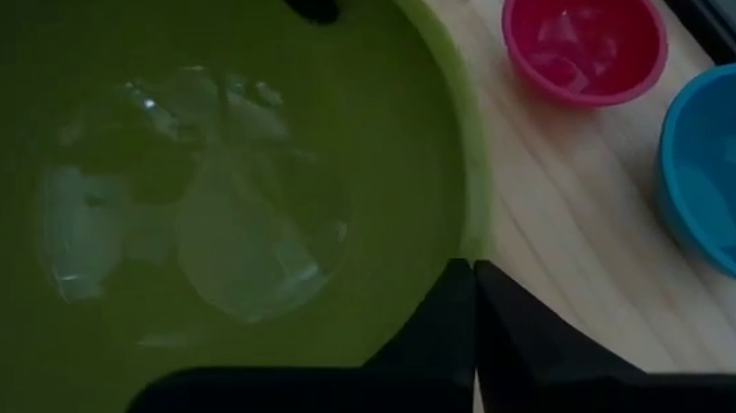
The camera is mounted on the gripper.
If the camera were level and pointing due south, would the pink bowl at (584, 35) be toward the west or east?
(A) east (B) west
B
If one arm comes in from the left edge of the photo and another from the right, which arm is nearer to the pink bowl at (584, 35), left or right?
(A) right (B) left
A
